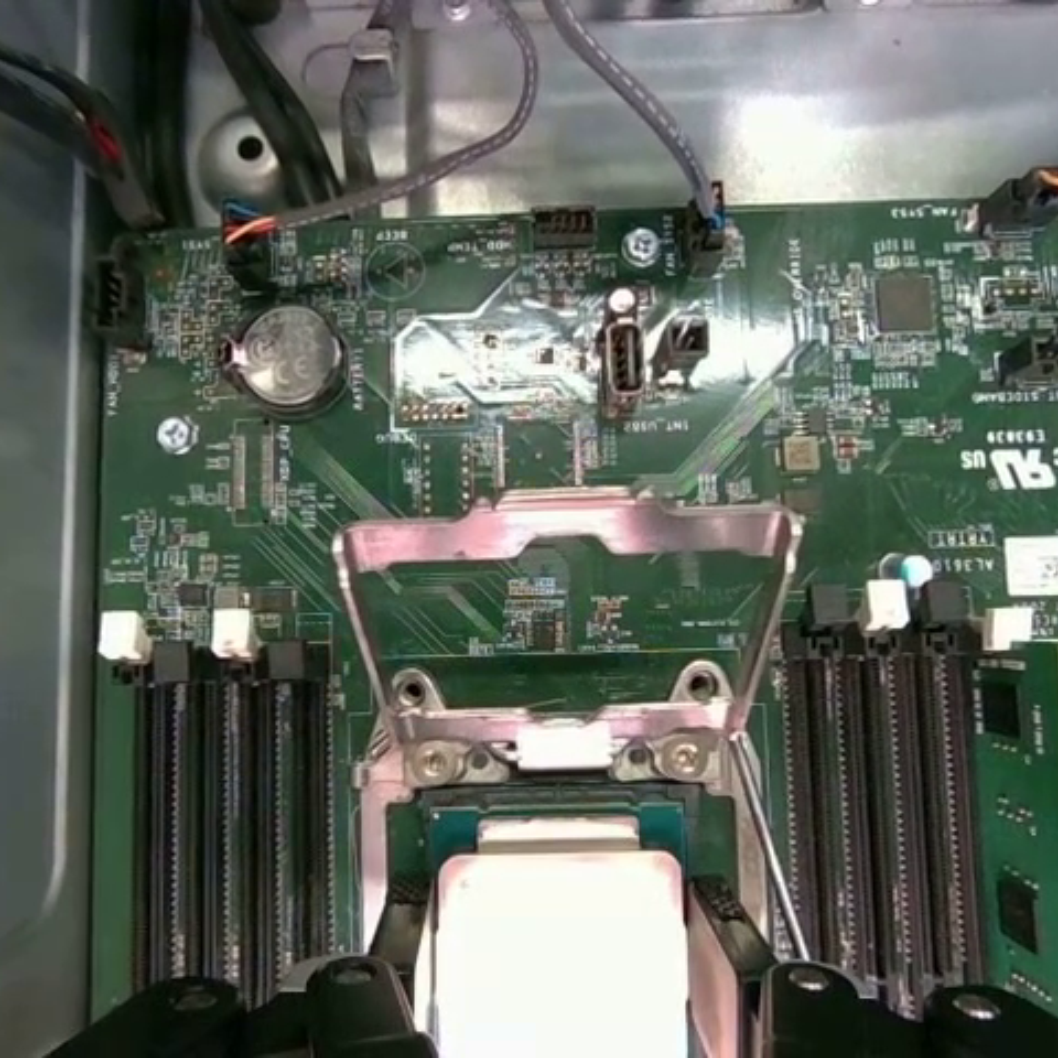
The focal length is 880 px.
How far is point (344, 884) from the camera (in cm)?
16.4
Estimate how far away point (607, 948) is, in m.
0.137
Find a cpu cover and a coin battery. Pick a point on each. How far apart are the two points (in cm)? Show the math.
Cpu cover: pixel (567, 578), depth: about 16.9 cm
Coin battery: pixel (292, 355), depth: about 17.0 cm
Gap in the image plane: about 6.9 cm
Depth gap = 17.0 - 16.9 = 0.1 cm
Straight-line distance = sqrt(gap in the image plane^2 + depth gap^2) = sqrt(6.9^2 + 0.1^2) = 6.9 cm
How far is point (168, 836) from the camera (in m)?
0.165
